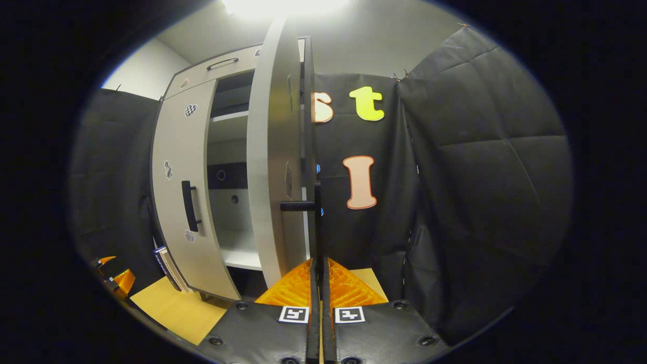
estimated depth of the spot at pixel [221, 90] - 429 millimeters
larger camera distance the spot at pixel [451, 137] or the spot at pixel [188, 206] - the spot at pixel [451, 137]
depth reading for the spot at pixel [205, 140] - 351 millimeters
